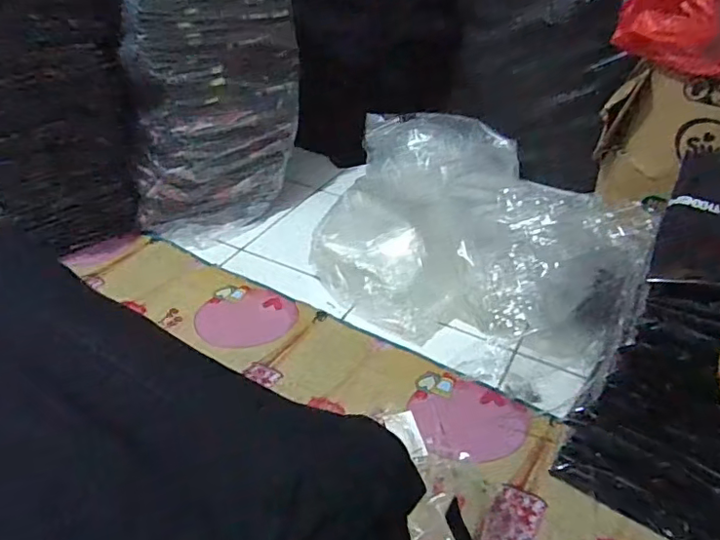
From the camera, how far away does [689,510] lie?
0.651 meters

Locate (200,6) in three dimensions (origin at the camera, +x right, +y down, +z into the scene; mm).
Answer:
(-305, -505, 1067)

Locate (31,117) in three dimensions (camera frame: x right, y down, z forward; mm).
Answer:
(-612, -285, 1039)

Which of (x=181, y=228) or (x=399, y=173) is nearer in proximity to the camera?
(x=181, y=228)

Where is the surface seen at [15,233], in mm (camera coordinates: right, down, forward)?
(-674, -71, 1089)

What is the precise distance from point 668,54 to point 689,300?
1.903 ft

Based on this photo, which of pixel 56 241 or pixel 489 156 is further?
pixel 489 156

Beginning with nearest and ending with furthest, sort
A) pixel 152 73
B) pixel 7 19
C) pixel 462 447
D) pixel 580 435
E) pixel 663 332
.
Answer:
pixel 663 332 → pixel 580 435 → pixel 462 447 → pixel 7 19 → pixel 152 73

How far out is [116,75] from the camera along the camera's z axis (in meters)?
1.109

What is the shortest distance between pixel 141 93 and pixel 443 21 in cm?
77.1

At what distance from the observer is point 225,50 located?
113.0 cm

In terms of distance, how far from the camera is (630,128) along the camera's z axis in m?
1.061

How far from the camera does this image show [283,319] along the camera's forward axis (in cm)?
102.8

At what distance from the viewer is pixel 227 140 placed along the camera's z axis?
119.7 centimetres

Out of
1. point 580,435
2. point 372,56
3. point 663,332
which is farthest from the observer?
point 372,56

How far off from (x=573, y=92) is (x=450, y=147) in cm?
30.4

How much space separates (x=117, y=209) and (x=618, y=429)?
107.4 centimetres

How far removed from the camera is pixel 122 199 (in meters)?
1.241

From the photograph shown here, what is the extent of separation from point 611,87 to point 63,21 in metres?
1.093

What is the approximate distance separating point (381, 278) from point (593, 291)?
36.1 cm

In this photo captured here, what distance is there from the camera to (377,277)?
40.09 inches

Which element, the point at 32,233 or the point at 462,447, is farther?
the point at 32,233

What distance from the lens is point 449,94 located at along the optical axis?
1500mm
